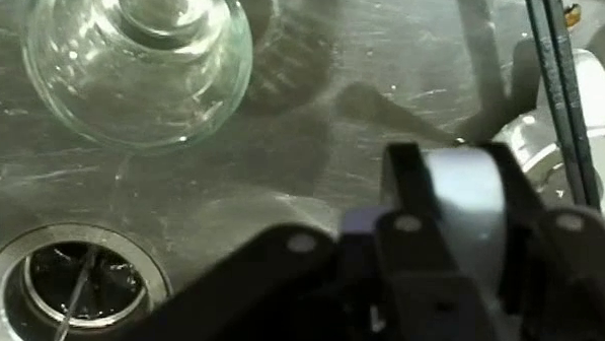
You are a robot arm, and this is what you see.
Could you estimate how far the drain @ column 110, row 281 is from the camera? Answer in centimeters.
Approx. 48.2 cm.
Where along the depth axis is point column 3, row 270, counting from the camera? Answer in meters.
Approx. 0.465 m.
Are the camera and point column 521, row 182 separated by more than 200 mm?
Nope.
